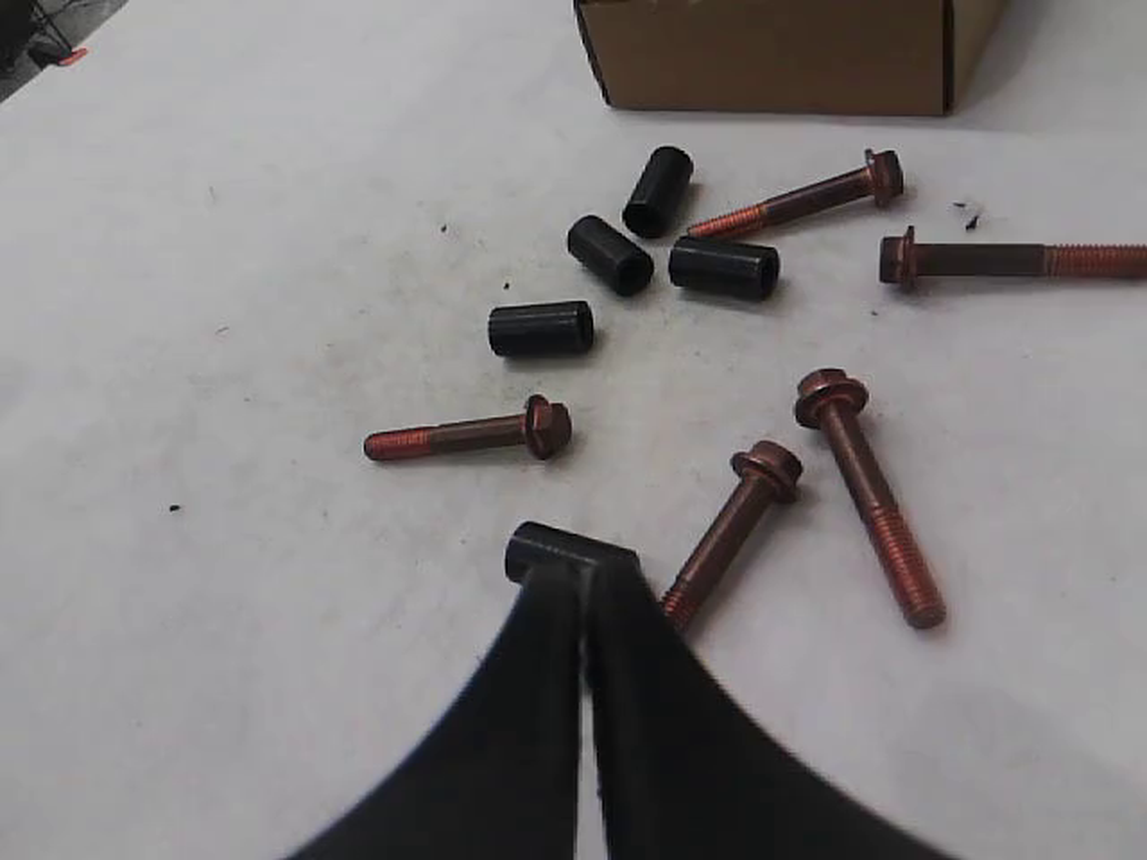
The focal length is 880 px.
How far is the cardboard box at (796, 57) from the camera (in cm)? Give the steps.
Real size ≈ 14.4 cm
Opposite edges: (590, 57), (979, 57)
Apparent size = 979 − 590 = 389 px
Depth = focal length × real size / apparent size = 880 × 14.4 / 389 = 32.6 cm
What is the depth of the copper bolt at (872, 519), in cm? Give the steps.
Real size ≈ 6.8 cm
Opposite edges: (820, 372), (911, 625)
Apparent size = √((911 − 820)² + (625 − 372)²) = 269 px
Depth = focal length × real size / apparent size = 880 × 6.8 / 269 = 22.2 cm
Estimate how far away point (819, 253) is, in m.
0.290
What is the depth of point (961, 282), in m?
0.265
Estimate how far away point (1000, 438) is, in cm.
22.8
